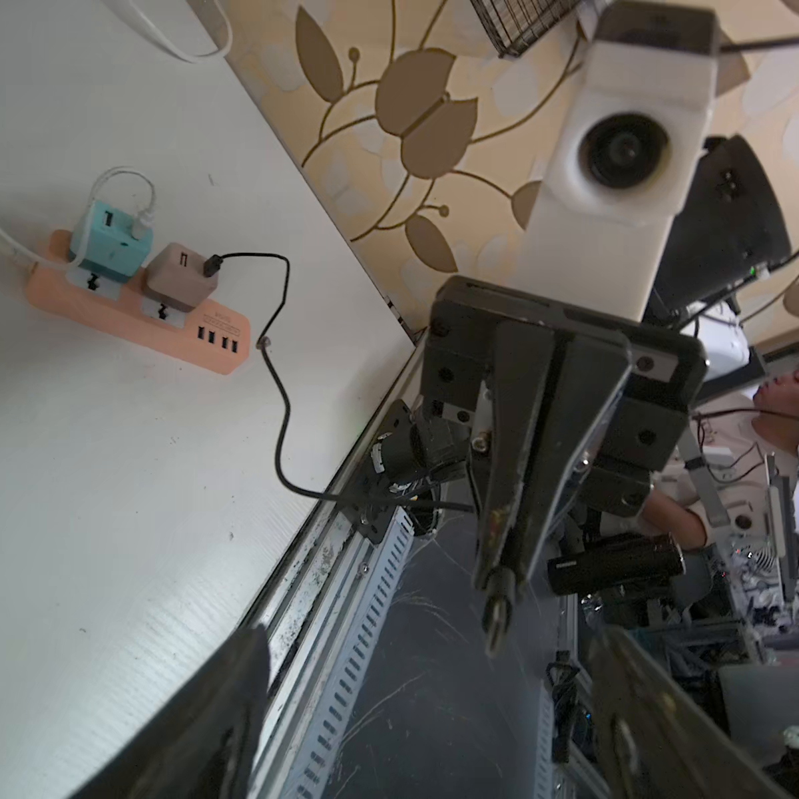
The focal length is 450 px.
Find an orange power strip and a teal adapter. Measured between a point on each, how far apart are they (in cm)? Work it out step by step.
Orange power strip: at (203, 337), depth ≈ 39.0 cm
Teal adapter: at (114, 259), depth ≈ 32.3 cm
Offset across the image ≈ 5.4 cm
Depth offset = 39.0 − 32.3 = 6.7 cm
Straight-line distance = √(offset across the image² + depth offset²) = √(5.4² + 6.7²) = 8.6 cm
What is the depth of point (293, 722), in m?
0.364
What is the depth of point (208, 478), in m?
0.381
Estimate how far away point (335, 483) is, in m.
0.494
